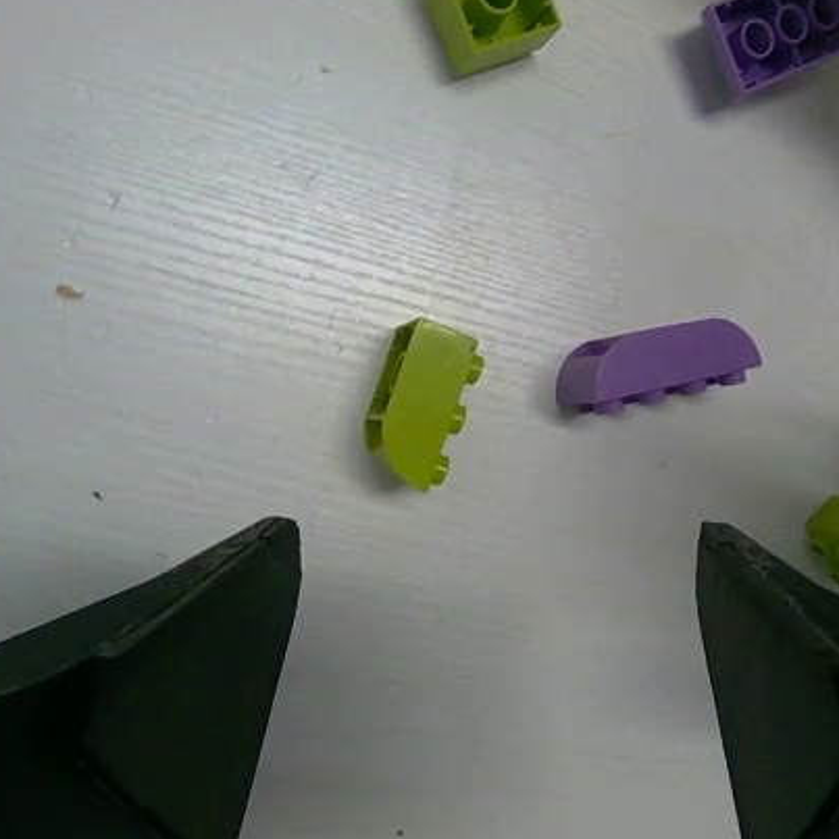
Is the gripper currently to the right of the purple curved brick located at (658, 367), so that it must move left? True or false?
false
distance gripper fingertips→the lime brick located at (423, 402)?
The lime brick located at (423, 402) is 0.094m away.
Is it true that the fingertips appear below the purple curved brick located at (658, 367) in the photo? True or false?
True.
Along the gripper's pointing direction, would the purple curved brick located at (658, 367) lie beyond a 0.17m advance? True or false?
false
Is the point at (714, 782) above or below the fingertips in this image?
In the image, the point at (714, 782) is below the fingertips.
